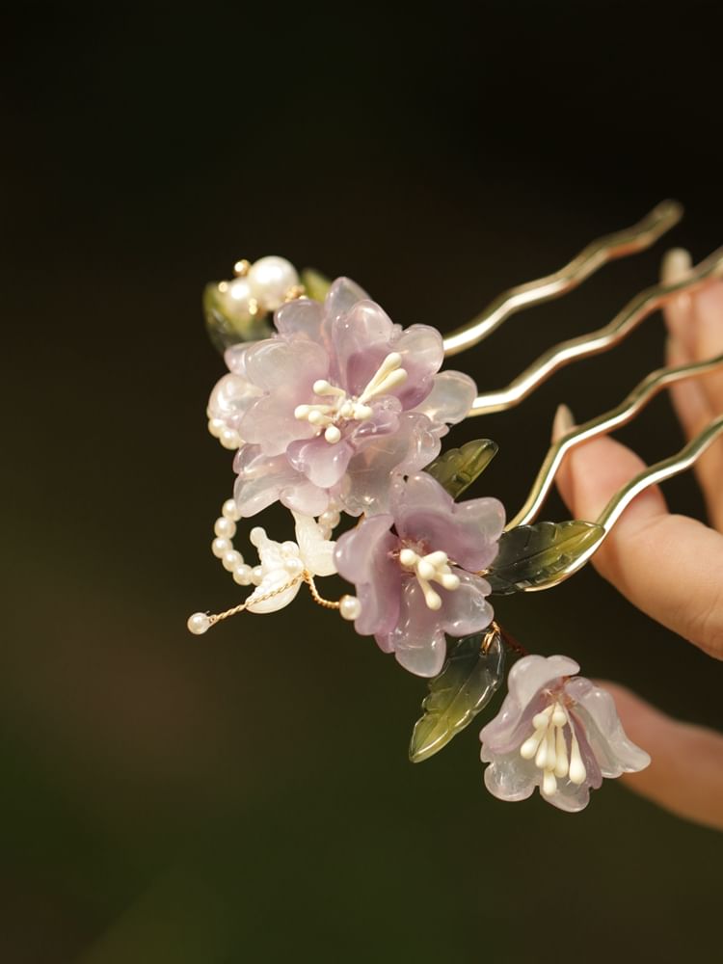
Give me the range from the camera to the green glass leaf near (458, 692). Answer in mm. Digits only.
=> 217
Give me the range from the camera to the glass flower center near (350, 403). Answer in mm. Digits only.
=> 217
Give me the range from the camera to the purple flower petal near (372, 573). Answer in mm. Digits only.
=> 207
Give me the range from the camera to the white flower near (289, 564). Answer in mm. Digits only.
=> 219
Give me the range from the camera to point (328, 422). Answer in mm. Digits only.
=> 217
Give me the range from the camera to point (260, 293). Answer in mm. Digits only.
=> 272
